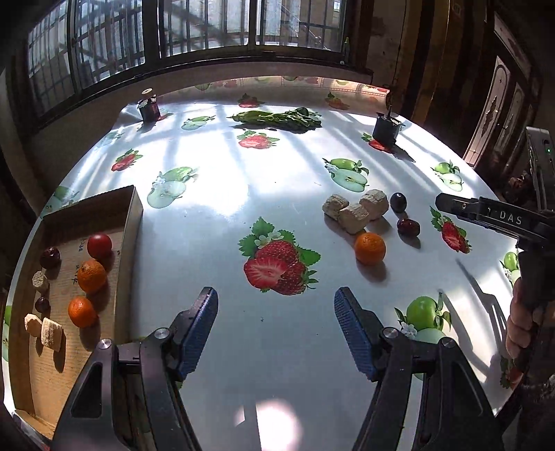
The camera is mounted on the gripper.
the wrinkled red date at (408, 227) ↔ the worktop at (277, 194) distance = 0.169 m
the tomato at (99, 244) z-depth = 0.174 m
farther object (the cardboard box at (133, 215) | the surface at (317, 116)) = the surface at (317, 116)
nearest to cam (the surface at (392, 387)|the wrinkled red date at (408, 227)) = the surface at (392, 387)
camera depth of the worktop at (277, 194) = 0.265 m
the dark plum at (398, 202) z-depth = 0.249 m
